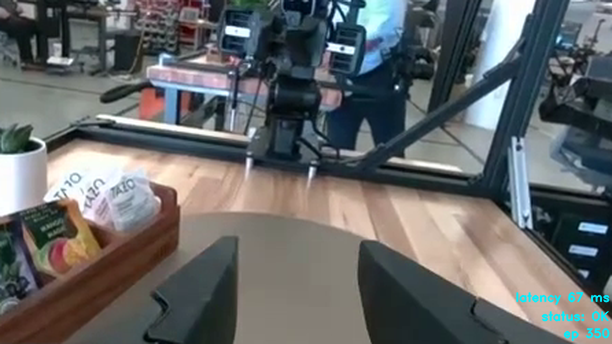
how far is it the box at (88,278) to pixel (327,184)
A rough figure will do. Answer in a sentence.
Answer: The distance separating the box at (88,278) and pixel (327,184) is roughly 46cm.
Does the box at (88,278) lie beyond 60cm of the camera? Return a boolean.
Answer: false
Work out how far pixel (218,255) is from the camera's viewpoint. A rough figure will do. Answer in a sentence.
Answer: The estimated depth of pixel (218,255) from the camera is 9cm.
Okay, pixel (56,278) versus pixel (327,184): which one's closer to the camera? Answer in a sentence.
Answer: Comparing pixel (56,278) and pixel (327,184), the smaller distance from the camera belongs to pixel (56,278).
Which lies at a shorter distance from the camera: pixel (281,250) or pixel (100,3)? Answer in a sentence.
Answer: Between pixel (281,250) and pixel (100,3), the one closer to the camera is pixel (281,250).
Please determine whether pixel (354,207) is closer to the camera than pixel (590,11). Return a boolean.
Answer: true
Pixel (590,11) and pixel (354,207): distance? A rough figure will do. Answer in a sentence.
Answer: Measured point to point, pixel (590,11) and pixel (354,207) are 362cm apart.
